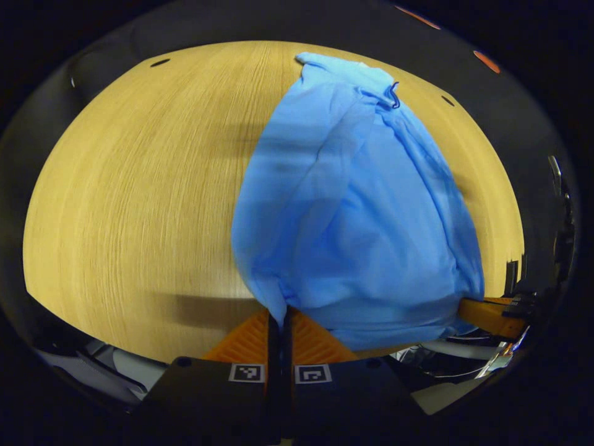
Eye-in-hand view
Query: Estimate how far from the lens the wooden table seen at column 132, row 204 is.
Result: approximately 146 mm
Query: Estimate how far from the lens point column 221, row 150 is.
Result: approximately 173 mm
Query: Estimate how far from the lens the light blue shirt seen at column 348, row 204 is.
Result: approximately 170 mm
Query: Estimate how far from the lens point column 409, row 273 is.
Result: approximately 158 mm
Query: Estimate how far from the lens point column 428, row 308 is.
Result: approximately 151 mm
